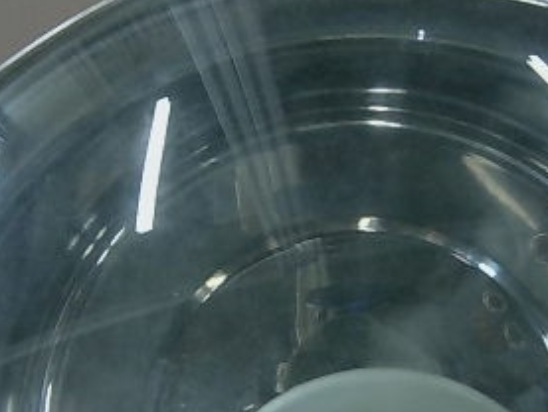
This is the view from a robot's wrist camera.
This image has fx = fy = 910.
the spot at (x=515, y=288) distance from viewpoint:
0.232 m
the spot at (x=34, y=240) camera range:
0.219 m
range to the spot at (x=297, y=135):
0.225 m
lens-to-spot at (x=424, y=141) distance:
0.225 m
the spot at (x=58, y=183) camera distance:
0.216 m
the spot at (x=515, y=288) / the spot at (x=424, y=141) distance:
0.045 m
